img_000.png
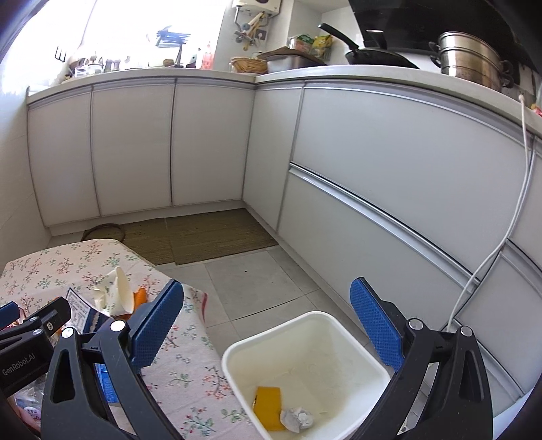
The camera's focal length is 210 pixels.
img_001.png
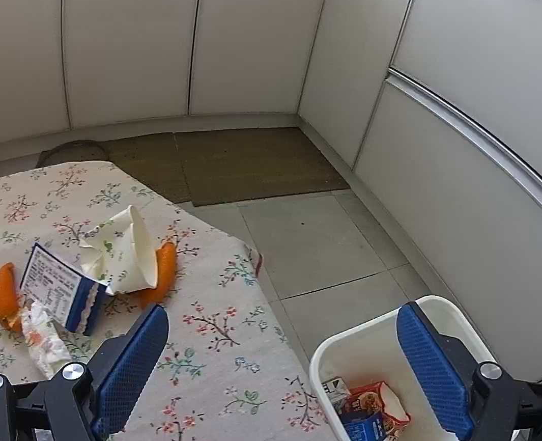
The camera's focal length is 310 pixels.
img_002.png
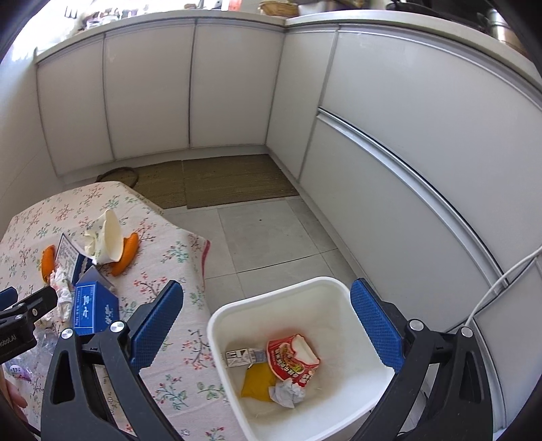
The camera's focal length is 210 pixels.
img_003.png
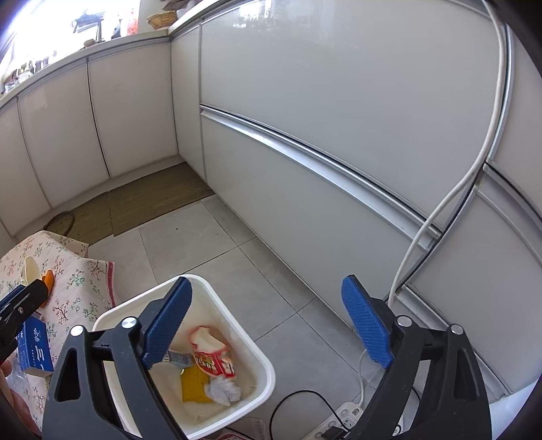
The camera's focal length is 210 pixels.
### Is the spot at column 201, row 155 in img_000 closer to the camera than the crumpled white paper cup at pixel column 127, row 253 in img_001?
no

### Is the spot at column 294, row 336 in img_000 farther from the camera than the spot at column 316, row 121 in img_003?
yes

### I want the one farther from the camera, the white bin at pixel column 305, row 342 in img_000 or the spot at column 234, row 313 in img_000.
the spot at column 234, row 313 in img_000

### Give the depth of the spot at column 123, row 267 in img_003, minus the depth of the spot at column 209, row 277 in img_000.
-0.169 meters

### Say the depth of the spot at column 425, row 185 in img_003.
0.197 meters

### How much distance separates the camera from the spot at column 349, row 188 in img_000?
0.557 meters

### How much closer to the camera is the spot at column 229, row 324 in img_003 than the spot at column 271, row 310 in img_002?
0.045 meters

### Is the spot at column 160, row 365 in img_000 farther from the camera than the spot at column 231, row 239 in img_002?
no

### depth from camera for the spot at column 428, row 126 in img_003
0.163 meters

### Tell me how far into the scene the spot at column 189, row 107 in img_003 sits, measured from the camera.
0.682 meters

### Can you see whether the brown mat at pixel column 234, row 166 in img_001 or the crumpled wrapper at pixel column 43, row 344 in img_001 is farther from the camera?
the brown mat

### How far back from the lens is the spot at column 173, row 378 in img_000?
0.215 meters

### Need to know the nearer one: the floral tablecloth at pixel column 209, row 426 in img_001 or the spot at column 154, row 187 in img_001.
the floral tablecloth at pixel column 209, row 426 in img_001

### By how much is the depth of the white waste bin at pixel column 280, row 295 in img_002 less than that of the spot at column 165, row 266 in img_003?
0.325 meters

